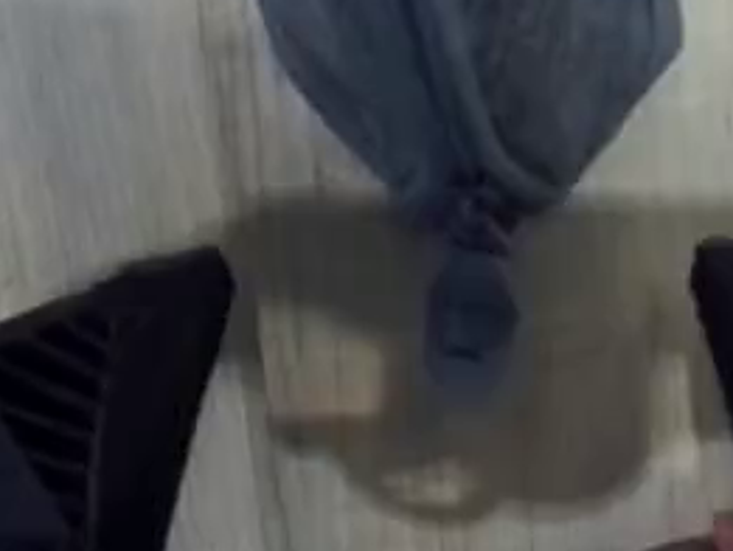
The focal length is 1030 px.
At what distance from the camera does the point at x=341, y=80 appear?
6.5in.

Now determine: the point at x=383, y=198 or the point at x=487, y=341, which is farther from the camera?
The point at x=383, y=198.

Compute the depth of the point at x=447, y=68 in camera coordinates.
5.6in.

